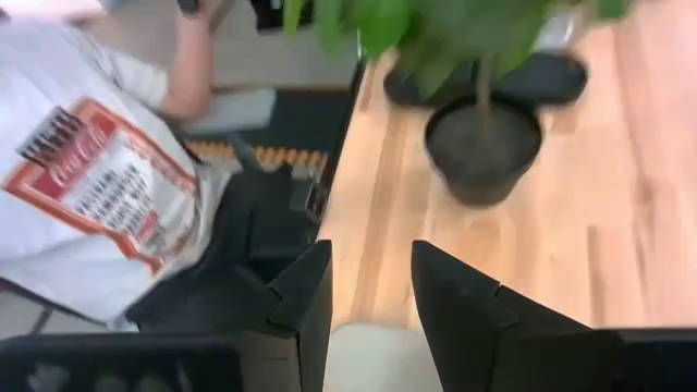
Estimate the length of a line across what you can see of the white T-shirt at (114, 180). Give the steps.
Actual size ~ 44.9 cm
Edges: (114, 51), (114, 318)
Size in the image = 318 - 51 = 267 px
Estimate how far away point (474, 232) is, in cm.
42.8
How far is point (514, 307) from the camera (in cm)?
6.7
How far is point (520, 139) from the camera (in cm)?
37.0
